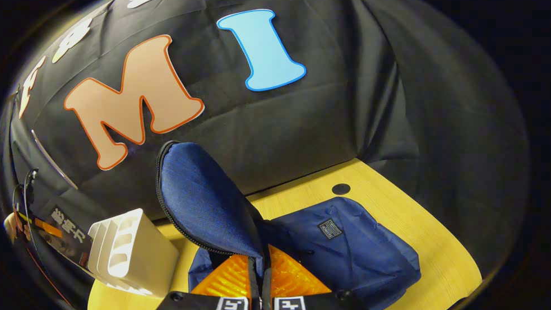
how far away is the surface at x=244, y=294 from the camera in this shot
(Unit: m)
0.059 meters
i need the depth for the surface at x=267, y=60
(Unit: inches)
16.9 inches
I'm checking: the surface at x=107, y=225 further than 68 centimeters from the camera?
No
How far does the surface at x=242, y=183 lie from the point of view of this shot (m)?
0.567 meters
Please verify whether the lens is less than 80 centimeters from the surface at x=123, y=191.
Yes
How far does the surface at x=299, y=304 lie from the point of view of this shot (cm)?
5.0 centimeters
